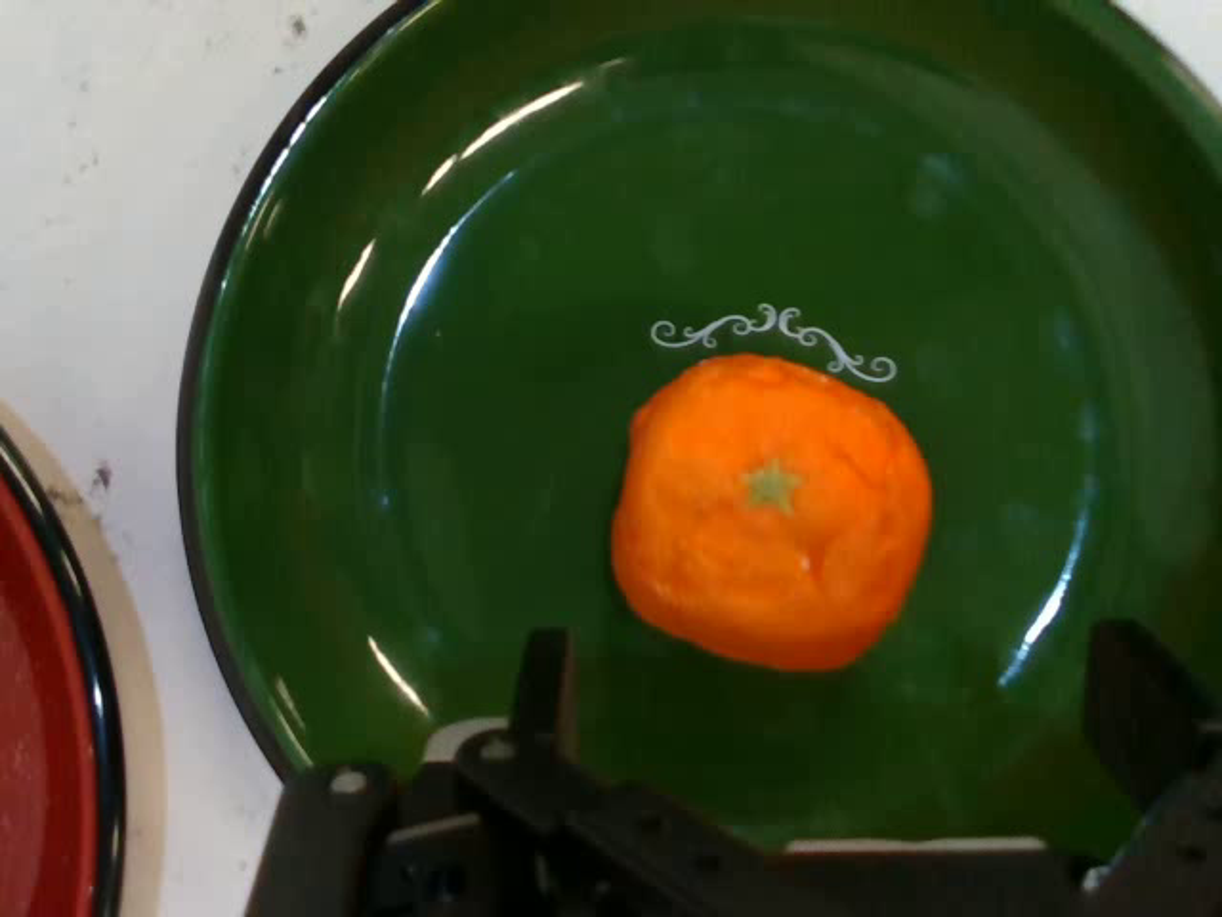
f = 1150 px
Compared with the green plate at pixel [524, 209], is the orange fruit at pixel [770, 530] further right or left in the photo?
right
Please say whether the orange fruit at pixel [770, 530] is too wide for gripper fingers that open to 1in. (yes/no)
yes
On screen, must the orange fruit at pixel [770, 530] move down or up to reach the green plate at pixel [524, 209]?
up
